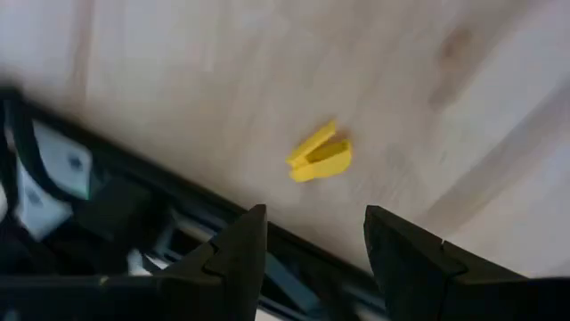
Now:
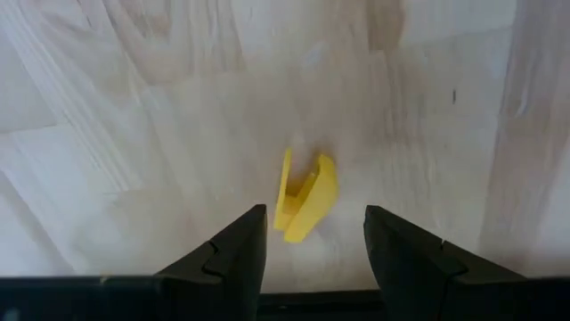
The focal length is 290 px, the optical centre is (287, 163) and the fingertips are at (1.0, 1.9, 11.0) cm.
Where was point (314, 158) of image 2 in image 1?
[342, 136]
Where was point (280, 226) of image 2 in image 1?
[295, 163]
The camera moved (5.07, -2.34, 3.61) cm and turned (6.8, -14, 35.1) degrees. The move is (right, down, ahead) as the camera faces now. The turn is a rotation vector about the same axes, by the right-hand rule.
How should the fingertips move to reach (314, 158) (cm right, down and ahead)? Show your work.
Same point in image 1: (342, 136)
Lens distortion: small
Without the rotation = (342, 136) rotated by (-6.8, 14, -35.1) degrees = (397, 118)
Disparity in x = 397 - 314 = 83 px
Pixels from centre = 397 - 287 = 110 px
Depth = (focal length · move right - pixels from centre · move ahead) / disparity = (290 · 5.07 - 110 · 3.61) / 83 = (1470.3 - 397.1) / 83 = 1073.2 / 83 = 12.9 cm
Right of the camera = (x - centre x) · depth / focal length = (314 - 287) · 12.9 / 290 = 1.2 cm
Down from the camera = (y - centre y) · depth / focal length = (158 - 163) · 12.9 / 290 = -0.2 cm
From the fingertips = (right, down, depth) - fingertips = (1.2, -0.2, 12.9) - (1.0, 1.9, 11.0) = (0.2, -2.1, 1.9) cm
Would closing now pinch that exact spot? no
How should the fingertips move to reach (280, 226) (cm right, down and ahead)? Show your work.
Same point in image 1: (295, 163)
Lens distortion: small
Without the rotation = (295, 163) rotated by (-6.8, 14, -35.1) degrees = (373, 170)
Disparity in x = 373 - 280 = 93 px
Pixels from centre = 373 - 287 = 86 px
Depth = (focal length · move right - pixels from centre · move ahead) / disparity = (290 · 5.07 - 86 · 3.61) / 93 = (1470.3 - 310.46) / 93 = 1159.84 / 93 = 12.5 cm
Right of the camera = (x - centre x) · depth / focal length = (280 - 287) · 12.5 / 290 = -0.3 cm
Down from the camera = (y - centre y) · depth / focal length = (226 - 163) · 12.5 / 290 = 2.7 cm
From the fingertips = (right, down, depth) - fingertips = (-0.3, 2.7, 12.5) - (1.0, 1.9, 11.0) = (-1.3, 0.8, 1.5) cm
Would closing now pinch that exact spot? maybe
